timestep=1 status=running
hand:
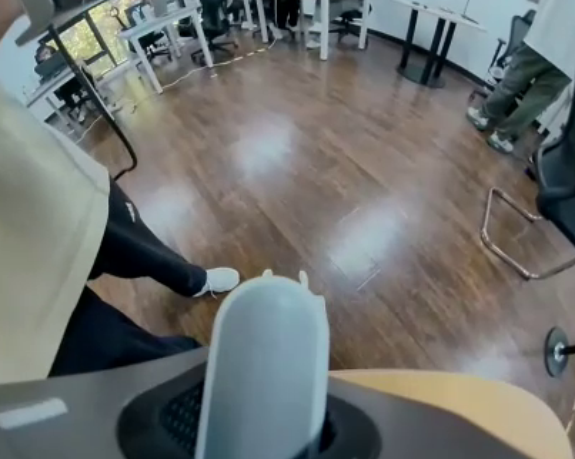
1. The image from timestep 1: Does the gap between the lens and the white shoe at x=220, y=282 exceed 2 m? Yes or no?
no
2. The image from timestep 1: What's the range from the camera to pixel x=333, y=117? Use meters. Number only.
1.48
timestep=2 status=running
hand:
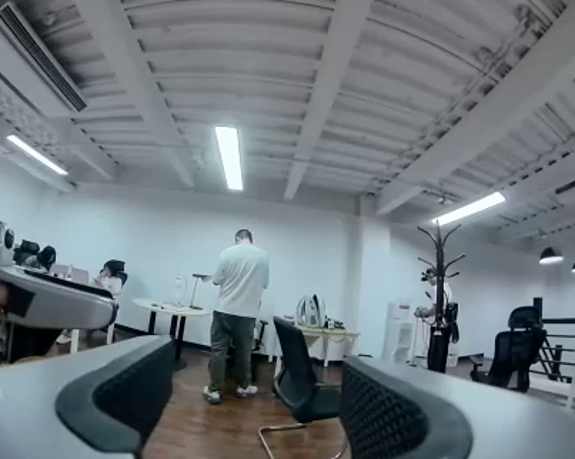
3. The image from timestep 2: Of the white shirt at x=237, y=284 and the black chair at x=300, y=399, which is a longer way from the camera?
white shirt
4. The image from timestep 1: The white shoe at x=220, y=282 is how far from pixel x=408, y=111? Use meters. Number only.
1.82
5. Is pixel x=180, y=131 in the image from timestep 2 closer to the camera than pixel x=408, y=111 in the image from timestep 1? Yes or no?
no
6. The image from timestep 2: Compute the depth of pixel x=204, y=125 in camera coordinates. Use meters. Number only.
2.26
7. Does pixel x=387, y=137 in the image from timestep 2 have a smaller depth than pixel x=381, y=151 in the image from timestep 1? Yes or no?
no
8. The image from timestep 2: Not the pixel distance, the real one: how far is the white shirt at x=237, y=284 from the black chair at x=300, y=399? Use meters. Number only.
1.05
